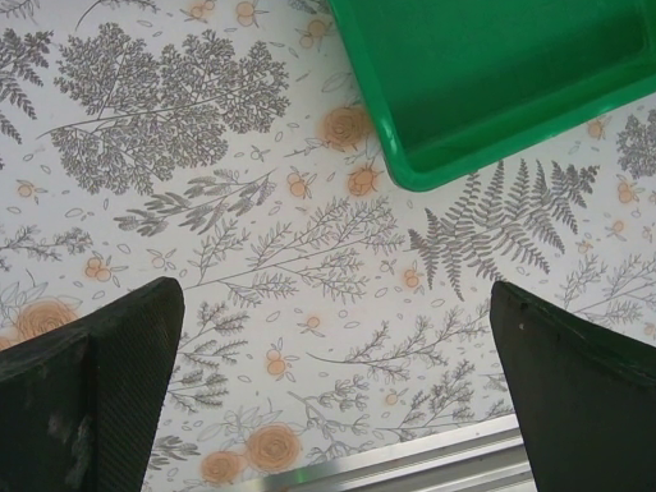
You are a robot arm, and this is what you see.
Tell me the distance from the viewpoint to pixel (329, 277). 36.3 centimetres
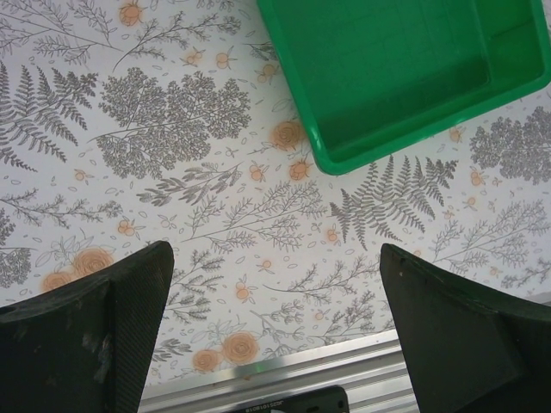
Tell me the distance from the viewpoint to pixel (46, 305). 7.4 centimetres
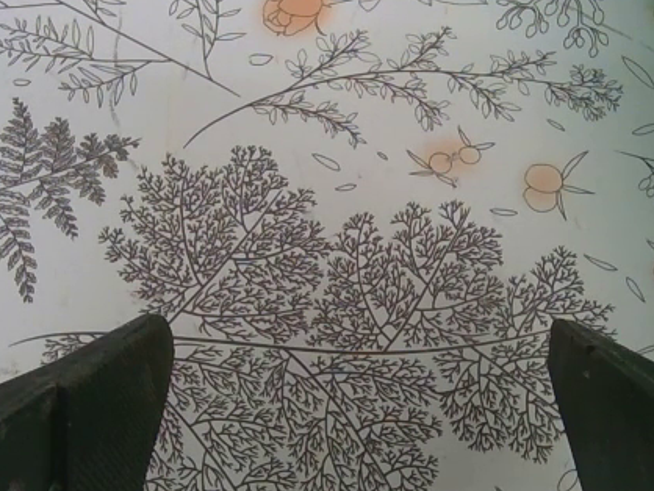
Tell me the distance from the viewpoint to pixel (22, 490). 8.2 centimetres
